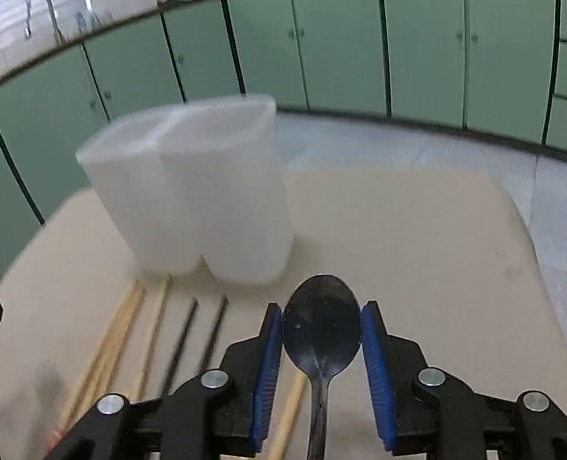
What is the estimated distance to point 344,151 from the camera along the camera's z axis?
1.48m

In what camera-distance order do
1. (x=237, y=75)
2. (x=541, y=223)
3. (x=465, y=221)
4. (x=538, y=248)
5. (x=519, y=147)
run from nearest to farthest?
(x=465, y=221), (x=538, y=248), (x=541, y=223), (x=519, y=147), (x=237, y=75)

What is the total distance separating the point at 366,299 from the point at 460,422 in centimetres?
17.9

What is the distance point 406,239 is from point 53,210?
153.6 cm

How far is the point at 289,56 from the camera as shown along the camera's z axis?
1.69m

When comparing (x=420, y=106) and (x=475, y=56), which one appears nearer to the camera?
(x=475, y=56)

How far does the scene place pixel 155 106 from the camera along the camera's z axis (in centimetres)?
157.4

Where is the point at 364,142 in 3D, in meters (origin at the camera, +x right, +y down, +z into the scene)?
(0.357, -0.391, 1.502)

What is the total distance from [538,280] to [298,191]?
0.24 m

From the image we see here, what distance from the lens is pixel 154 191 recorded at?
0.765ft

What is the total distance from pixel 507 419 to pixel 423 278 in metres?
0.19

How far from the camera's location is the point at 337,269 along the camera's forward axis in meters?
0.27

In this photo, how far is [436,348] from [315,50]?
1.69 m

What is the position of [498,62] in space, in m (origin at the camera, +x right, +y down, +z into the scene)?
(0.832, -0.664, 1.072)

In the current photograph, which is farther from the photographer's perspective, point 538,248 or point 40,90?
point 40,90

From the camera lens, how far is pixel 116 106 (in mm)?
1390

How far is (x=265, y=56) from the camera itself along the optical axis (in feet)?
5.83

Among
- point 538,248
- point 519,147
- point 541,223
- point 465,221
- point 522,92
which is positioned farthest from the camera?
point 519,147

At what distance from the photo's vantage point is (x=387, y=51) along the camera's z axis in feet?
4.45

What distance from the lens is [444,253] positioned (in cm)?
25.3

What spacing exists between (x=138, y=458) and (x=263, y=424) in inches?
1.30

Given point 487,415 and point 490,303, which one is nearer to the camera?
point 487,415

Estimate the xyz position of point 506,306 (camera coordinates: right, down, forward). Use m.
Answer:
(0.151, 0.054, 0.201)
